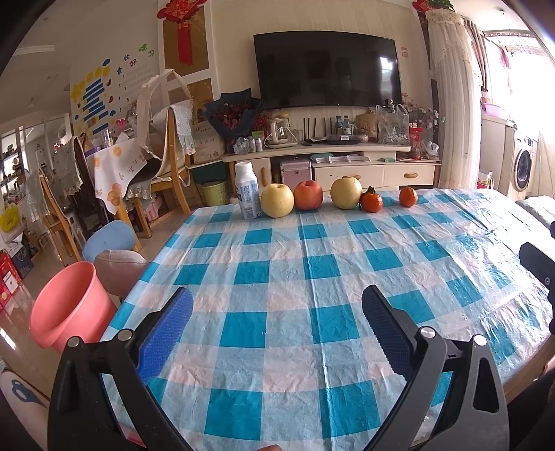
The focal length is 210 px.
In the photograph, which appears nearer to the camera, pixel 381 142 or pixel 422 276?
pixel 422 276

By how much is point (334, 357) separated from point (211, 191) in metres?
1.60

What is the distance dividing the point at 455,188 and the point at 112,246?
2.28 meters

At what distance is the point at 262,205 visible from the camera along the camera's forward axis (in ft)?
1.62

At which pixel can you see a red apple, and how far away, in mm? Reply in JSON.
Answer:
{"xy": [308, 194], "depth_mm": 494}

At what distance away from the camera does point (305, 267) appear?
0.34 meters

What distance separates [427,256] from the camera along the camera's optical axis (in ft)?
1.03

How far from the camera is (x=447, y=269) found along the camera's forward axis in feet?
0.90

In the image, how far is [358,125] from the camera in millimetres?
1545

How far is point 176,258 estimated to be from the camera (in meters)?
0.40

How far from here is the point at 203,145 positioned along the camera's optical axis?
1.53 meters

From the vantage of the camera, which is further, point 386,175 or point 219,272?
point 386,175

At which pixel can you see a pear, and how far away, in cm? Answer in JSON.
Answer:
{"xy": [346, 193], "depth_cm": 48.0}

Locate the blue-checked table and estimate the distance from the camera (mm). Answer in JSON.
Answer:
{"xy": [287, 298], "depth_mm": 287}

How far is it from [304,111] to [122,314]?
1757 millimetres

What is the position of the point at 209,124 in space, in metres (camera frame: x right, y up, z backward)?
(-0.558, 0.847, -1.508)

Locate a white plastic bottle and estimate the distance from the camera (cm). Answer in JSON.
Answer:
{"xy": [247, 194], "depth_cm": 48.2}

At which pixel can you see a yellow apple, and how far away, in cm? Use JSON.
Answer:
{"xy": [277, 201], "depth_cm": 47.5}

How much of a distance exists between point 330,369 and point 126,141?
1579 mm

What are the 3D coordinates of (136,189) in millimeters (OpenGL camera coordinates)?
(-1020, 288, -1258)

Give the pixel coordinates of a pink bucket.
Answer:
(69,305)

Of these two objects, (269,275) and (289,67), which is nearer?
(269,275)

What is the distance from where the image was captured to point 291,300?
28.1cm
